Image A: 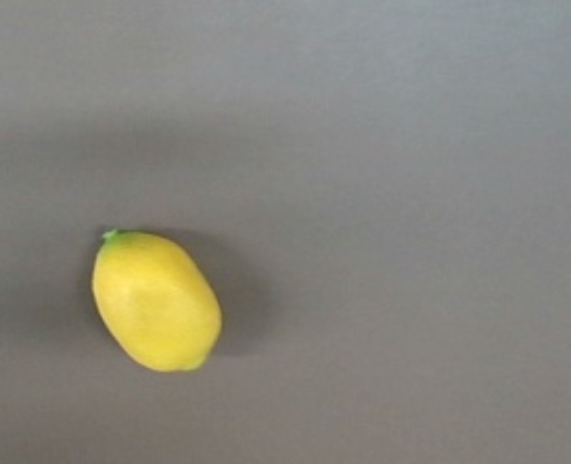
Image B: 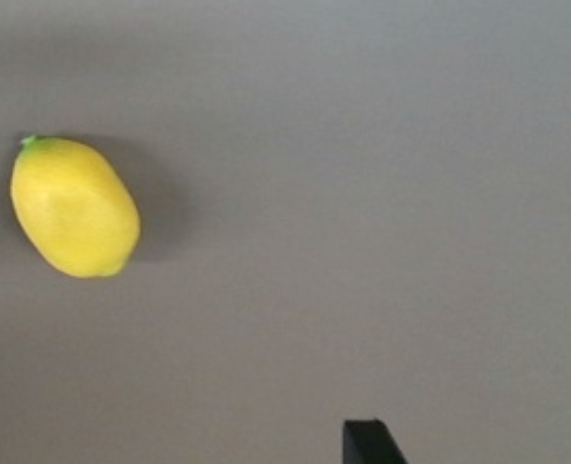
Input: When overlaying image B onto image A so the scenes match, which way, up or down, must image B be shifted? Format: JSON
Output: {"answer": "down"}
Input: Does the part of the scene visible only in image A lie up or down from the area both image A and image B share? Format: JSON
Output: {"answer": "up"}
